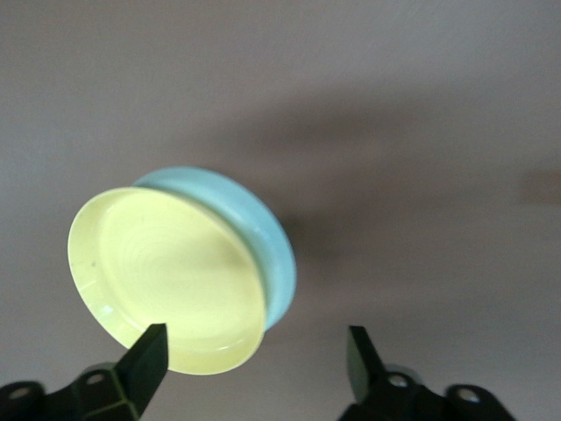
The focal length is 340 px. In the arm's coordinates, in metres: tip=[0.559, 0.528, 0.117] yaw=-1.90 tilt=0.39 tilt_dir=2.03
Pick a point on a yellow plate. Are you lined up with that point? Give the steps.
Yellow plate: at (154, 258)
Going straight down, the gripper lands at: (311, 227)
Error right in the image ≈ -0.113 m
Error up in the image ≈ -0.015 m
Image right, in the arm's axes = (cos(yaw), sin(yaw)) = (cos(-1.90), sin(-1.90)) = (-0.323, -0.946)
Image up, in the arm's axes = (-sin(yaw), cos(yaw)) = (0.946, -0.323)
Move = error right · image right + error up · image up = -0.113 · (-0.323, -0.946) + (-0.015) · (0.946, -0.323) = (0.022, 0.112) m
Target = tip + move = (0.559, 0.528) + (0.022, 0.112) = (0.581, 0.640) m
Distance to move = √(0.022² + 0.112²) = 0.114 m
Lined up (within 0.02 m)? 0.114 ≥ 0.02, so no
